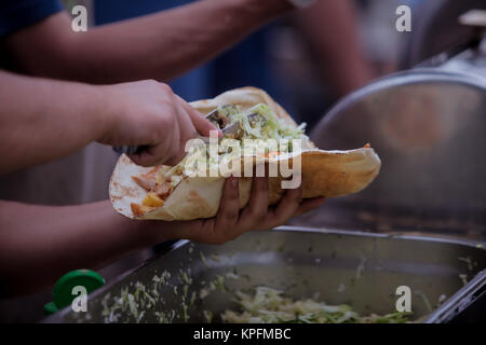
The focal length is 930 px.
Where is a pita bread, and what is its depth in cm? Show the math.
Position in the image: (211, 189)
Opposite edges: (109, 189), (377, 156)
Span in the image = sqrt((377 - 109)^2 + (189 - 156)^2) = 270 px
Real span ≈ 28.0 cm
Depth = focal length * real span / span in the image = 930 * 28.0 / 270 = 96.4 cm
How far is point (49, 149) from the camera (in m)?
0.753
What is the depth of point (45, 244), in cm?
100.2
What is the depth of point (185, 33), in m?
1.306
